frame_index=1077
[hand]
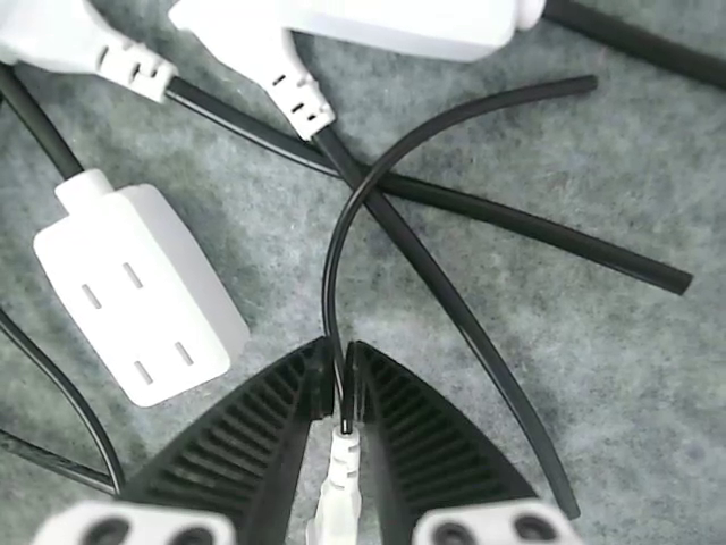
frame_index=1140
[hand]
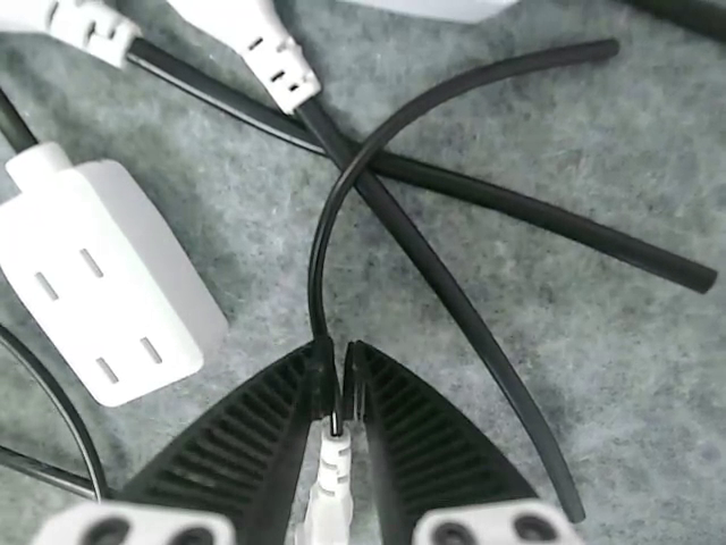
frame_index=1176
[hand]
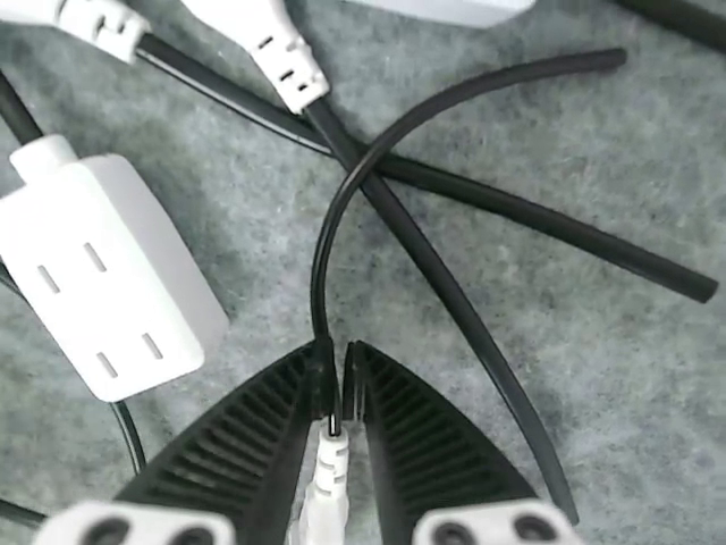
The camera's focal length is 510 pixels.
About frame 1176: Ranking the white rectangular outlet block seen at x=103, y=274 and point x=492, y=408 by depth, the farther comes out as point x=492, y=408.
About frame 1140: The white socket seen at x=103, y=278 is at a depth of 0.109 m.
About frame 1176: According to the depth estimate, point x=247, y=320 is 0.132 m from the camera.
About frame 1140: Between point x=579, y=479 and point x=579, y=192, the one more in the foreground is point x=579, y=192.
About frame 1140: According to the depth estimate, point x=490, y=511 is 0.076 m from the camera.
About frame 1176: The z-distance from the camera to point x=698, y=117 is 0.111 m.
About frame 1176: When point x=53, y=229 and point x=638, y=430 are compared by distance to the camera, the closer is point x=53, y=229.
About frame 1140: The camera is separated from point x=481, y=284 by 0.125 m.
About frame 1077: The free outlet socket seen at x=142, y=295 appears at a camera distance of 0.123 m.
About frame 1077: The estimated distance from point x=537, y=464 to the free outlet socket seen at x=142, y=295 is 0.118 m.
